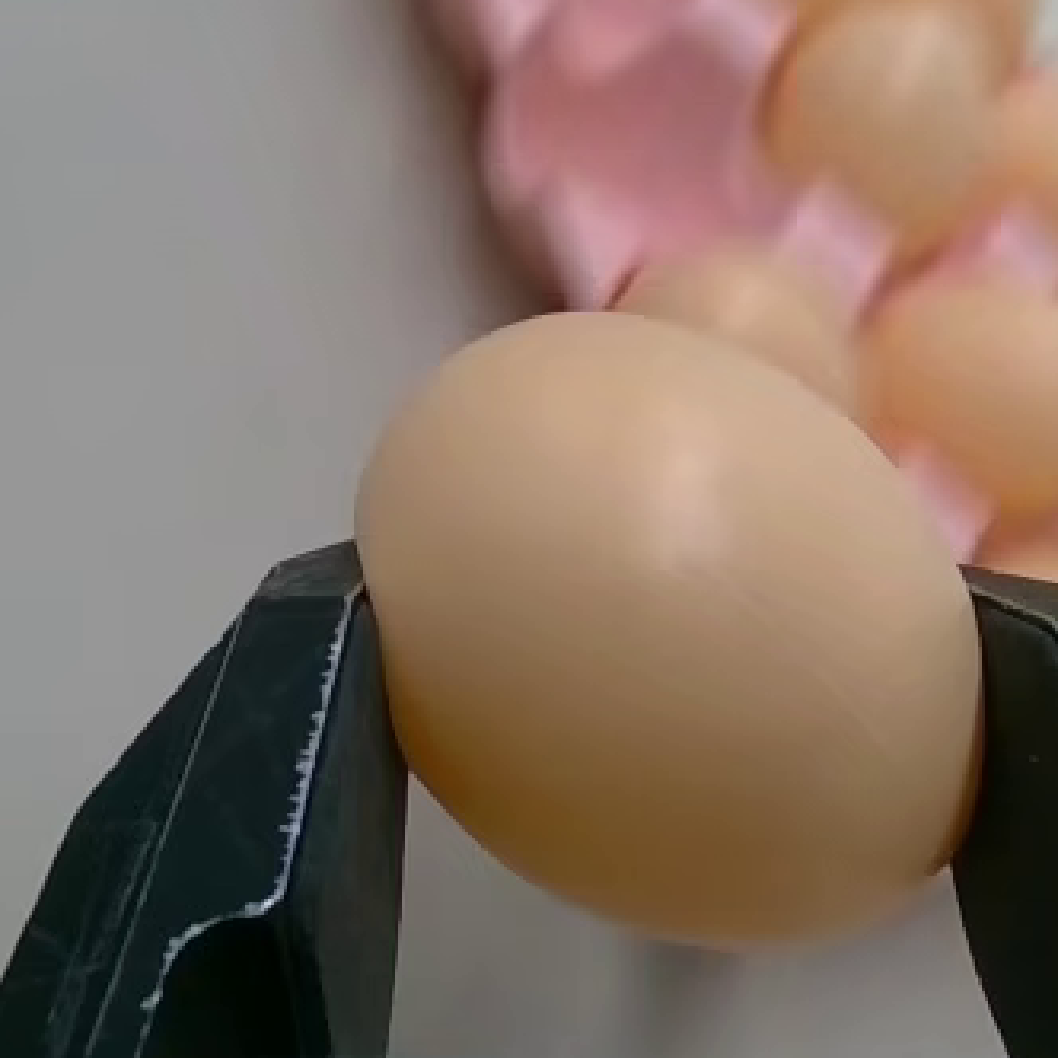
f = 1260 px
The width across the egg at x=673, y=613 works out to four centimetres.
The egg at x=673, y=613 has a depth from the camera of eight centimetres.
